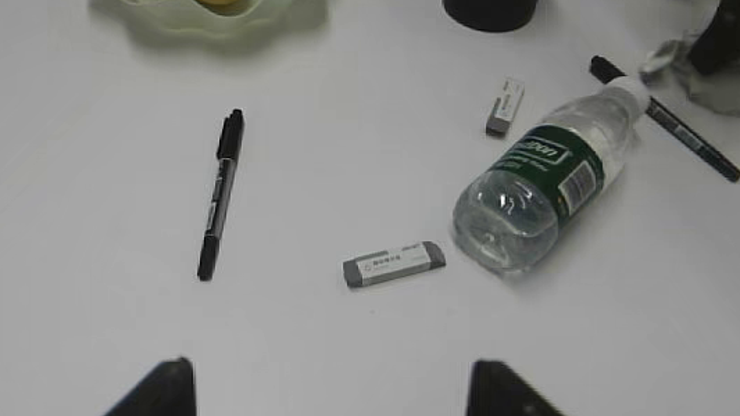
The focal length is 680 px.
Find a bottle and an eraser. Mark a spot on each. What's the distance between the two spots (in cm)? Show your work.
Bottle: at (513, 212), depth ≈ 38.7 cm
Eraser: at (376, 268), depth ≈ 41.0 cm
Difference across the image ≈ 8.2 cm
Depth difference = 41.0 - 38.7 = 2.3 cm
Straight-line distance = sqrt(difference across the image^2 + depth difference^2) = sqrt(8.2^2 + 2.3^2) = 8.5 cm
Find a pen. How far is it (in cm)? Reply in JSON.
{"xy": [232, 132], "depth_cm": 47.1}
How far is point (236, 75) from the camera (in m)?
0.52
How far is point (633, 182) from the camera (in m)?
0.48
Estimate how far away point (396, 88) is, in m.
0.53
